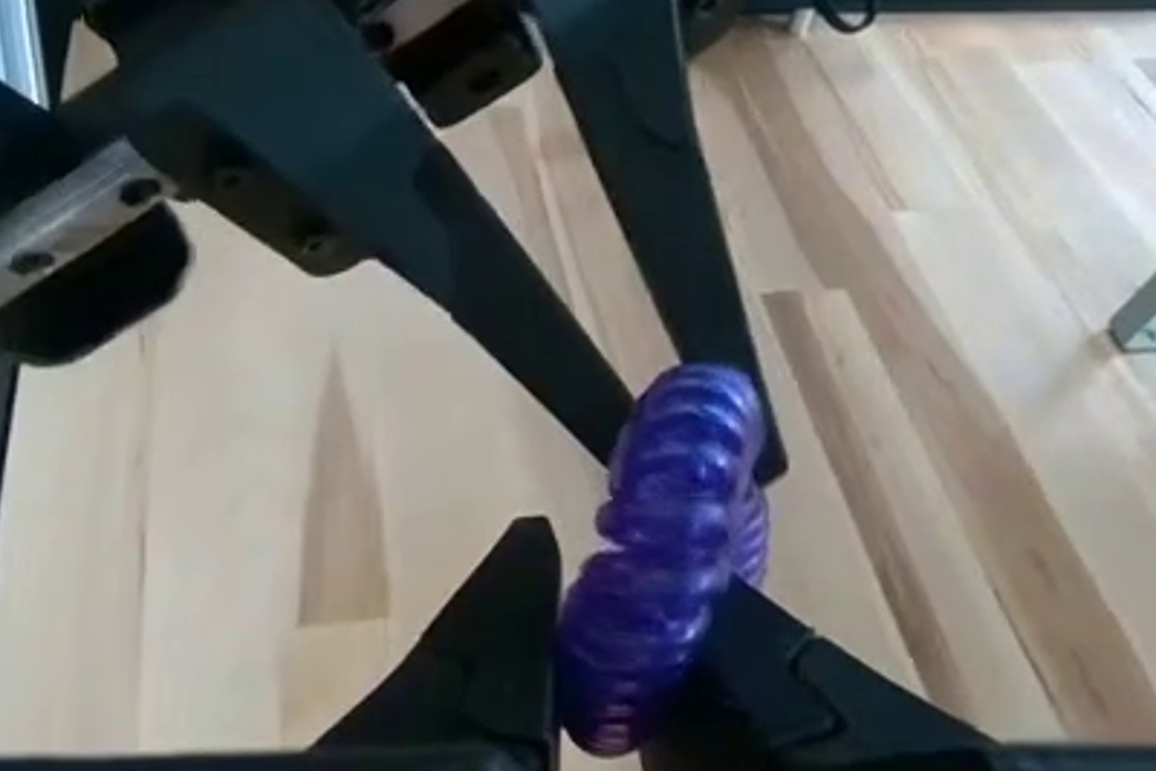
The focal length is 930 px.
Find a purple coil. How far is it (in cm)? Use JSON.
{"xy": [680, 521], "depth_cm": 8.7}
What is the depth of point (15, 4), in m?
0.420
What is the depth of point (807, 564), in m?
0.347
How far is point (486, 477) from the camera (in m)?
0.352
